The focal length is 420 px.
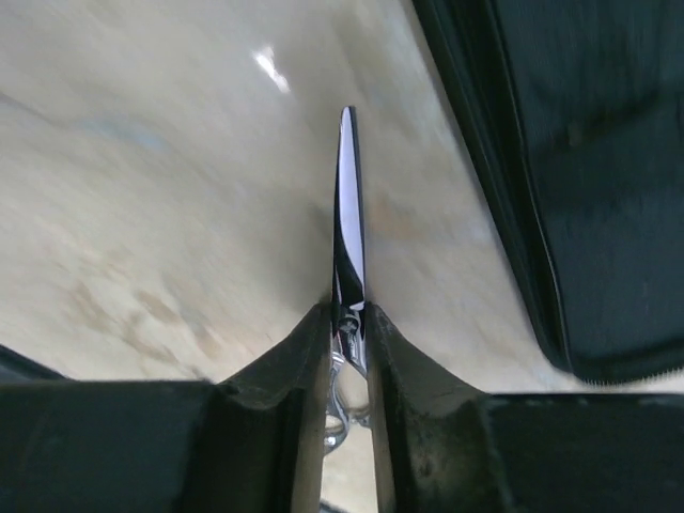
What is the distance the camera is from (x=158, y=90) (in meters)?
0.106

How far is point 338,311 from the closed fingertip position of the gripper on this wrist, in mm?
7

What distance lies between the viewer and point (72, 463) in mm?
30

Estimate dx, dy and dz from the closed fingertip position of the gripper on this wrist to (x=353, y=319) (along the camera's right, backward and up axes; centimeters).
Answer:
(0.2, 0.3, -0.1)

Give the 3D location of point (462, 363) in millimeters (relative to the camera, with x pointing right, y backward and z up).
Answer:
(44, -165, -40)

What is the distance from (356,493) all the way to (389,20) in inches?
9.16

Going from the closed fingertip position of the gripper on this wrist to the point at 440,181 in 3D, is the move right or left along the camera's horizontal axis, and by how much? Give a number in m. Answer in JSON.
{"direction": "right", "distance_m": 0.027}

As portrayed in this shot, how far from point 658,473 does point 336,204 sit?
0.330 ft

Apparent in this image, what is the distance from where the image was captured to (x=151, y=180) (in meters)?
0.122

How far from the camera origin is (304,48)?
0.099m

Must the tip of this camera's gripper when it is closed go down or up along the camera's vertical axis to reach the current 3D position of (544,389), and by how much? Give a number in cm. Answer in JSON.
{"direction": "down", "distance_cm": 3.5}

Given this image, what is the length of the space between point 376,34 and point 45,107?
89 millimetres

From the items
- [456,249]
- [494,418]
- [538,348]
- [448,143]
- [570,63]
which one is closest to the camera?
[494,418]

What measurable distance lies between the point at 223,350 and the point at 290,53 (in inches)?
4.42

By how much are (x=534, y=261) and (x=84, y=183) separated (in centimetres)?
13.3

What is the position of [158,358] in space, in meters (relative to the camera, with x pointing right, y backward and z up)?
(-0.078, -0.170, -0.039)

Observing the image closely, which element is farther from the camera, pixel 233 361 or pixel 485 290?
pixel 233 361

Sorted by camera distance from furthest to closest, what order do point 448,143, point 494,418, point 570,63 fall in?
point 448,143, point 570,63, point 494,418

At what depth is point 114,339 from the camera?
164 mm

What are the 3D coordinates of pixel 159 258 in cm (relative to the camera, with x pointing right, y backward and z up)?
(-6.3, -13.9, 0.2)

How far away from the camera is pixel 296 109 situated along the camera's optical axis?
10.8 centimetres

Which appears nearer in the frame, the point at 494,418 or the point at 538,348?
the point at 494,418

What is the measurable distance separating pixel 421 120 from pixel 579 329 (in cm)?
8.7

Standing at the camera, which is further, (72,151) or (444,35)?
(72,151)

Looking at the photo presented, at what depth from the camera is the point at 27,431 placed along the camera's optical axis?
0.032 meters

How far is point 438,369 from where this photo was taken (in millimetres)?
89

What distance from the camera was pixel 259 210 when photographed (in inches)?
4.99
